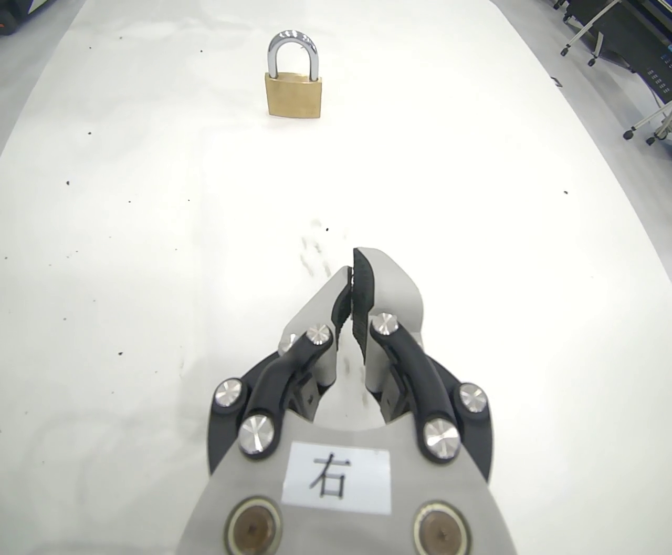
depth reading for point [161, 100] = 200 mm
measured depth of point [450, 20] = 308 mm
range to point [276, 138] = 198 mm
